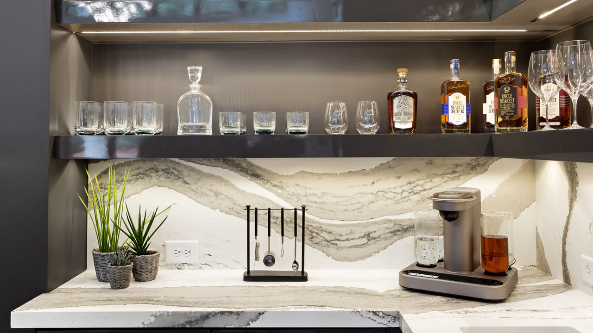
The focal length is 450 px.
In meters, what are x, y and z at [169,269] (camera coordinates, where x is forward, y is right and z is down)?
(1.87, -0.52, 0.43)

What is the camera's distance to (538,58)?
1.34 m

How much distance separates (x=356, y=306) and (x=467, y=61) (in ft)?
3.62

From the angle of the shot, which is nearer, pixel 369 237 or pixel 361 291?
pixel 361 291

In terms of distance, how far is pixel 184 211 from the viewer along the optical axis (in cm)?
188

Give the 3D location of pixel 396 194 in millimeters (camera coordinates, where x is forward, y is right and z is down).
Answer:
(1880, 413, 118)

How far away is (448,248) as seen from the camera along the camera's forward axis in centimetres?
160

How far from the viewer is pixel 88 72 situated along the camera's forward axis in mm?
1853

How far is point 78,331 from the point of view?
1384 millimetres

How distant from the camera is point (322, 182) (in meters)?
1.88

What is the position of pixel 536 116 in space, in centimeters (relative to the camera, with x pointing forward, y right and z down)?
(160, 84, -17)

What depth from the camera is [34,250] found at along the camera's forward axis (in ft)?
5.07

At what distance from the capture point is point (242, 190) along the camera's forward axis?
188 cm

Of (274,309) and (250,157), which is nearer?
(274,309)

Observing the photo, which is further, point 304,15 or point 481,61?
point 481,61

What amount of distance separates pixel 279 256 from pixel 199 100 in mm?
705

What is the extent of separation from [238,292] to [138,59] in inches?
41.0

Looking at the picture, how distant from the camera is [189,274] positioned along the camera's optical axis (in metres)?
1.80

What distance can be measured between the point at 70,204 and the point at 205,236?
527mm

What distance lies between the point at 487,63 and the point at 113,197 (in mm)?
1642

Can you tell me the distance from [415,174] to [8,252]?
60.4 inches
